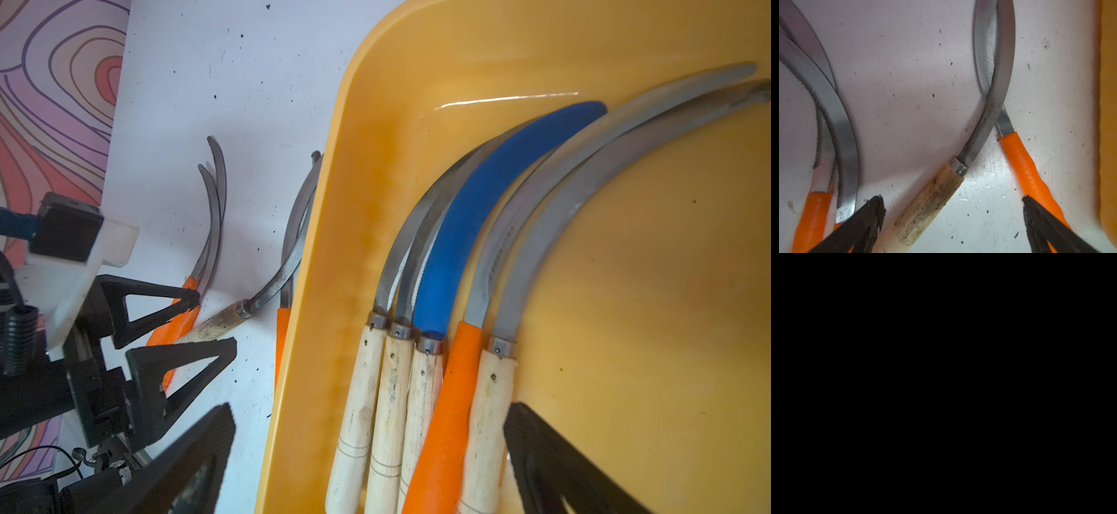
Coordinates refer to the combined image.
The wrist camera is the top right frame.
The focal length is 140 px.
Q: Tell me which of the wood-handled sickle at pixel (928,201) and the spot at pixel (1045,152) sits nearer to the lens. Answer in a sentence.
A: Between the wood-handled sickle at pixel (928,201) and the spot at pixel (1045,152), the lens is nearest to the wood-handled sickle at pixel (928,201).
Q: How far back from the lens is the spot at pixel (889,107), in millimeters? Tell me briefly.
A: The depth of the spot at pixel (889,107) is 114 mm.
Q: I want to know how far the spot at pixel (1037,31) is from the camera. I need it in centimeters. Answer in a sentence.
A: The range from the camera to the spot at pixel (1037,31) is 11.8 cm.
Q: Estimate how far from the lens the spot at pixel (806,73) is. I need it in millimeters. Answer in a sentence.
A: The z-distance from the camera to the spot at pixel (806,73) is 101 mm.
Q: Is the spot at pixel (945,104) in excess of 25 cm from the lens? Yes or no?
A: no
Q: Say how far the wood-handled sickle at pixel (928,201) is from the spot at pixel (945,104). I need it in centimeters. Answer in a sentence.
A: The segment joining the wood-handled sickle at pixel (928,201) and the spot at pixel (945,104) has a length of 7.4 cm.
